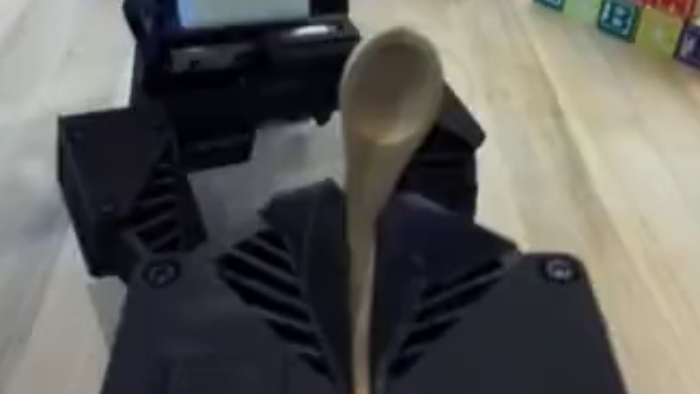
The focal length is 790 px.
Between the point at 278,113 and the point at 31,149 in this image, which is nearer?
the point at 278,113

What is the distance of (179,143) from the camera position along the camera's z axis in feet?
1.155

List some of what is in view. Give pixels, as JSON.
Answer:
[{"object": "spoon", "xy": [382, 138]}]

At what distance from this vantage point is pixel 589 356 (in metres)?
0.124

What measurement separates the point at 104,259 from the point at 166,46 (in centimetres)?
9.3

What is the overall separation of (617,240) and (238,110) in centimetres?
19.9

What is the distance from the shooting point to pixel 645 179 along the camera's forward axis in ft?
1.431

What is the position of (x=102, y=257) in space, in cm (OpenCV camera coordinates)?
(-9.0, 2.2, 28.8)

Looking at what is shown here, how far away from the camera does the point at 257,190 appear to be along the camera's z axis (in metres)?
0.421

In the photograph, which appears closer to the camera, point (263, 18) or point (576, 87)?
point (263, 18)

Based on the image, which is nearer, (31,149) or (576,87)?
(31,149)

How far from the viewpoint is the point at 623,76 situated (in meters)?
0.522

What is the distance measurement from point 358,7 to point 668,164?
0.256 metres

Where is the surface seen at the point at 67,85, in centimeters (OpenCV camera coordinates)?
(-17.8, -7.1, 49.4)

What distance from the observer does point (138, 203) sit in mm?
287

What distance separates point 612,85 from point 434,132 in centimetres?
21.5

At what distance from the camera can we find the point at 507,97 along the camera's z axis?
1.631 ft

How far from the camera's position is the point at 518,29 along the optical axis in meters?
0.570
